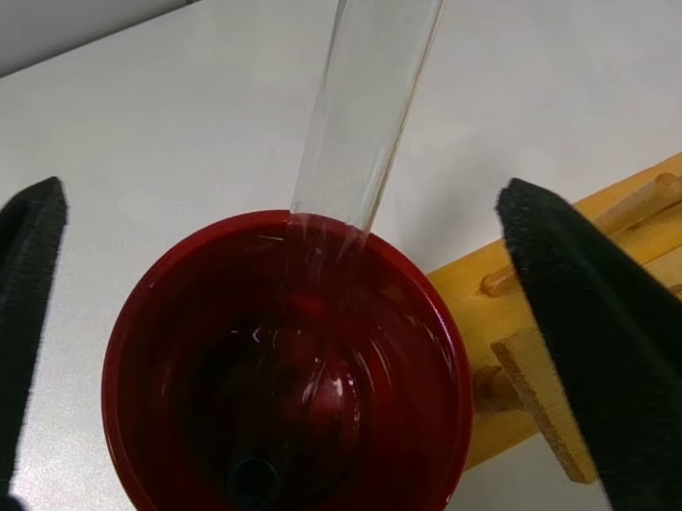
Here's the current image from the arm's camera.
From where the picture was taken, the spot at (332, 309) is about 0.193 m away.
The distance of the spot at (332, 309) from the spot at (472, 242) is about 0.086 m.
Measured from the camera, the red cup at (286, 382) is 0.216 m away.
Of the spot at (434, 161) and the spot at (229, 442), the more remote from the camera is the spot at (434, 161).
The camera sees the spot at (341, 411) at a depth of 0.212 m.
